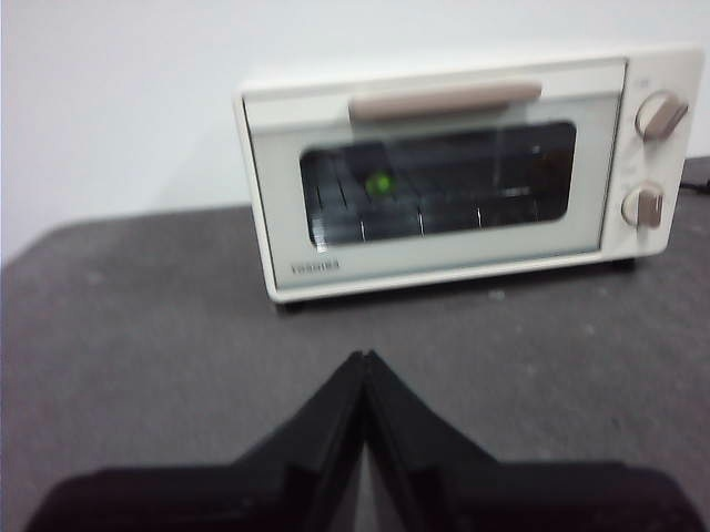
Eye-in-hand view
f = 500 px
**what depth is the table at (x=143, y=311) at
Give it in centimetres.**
Maybe 48.7 cm.

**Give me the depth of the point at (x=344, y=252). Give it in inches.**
It's 16.8 in away.

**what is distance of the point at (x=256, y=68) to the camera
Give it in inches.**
27.3 in from the camera.

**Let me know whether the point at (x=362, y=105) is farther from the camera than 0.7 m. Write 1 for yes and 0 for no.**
0

